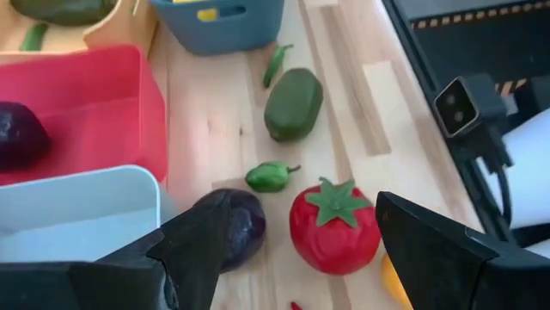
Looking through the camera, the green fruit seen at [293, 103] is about 0.248 meters away.
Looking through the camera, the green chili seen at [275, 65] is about 0.310 meters away.
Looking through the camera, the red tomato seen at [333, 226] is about 0.185 meters away.
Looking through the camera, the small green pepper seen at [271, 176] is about 0.246 meters away.
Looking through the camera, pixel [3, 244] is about 0.244 meters away.
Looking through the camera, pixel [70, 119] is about 0.298 meters away.
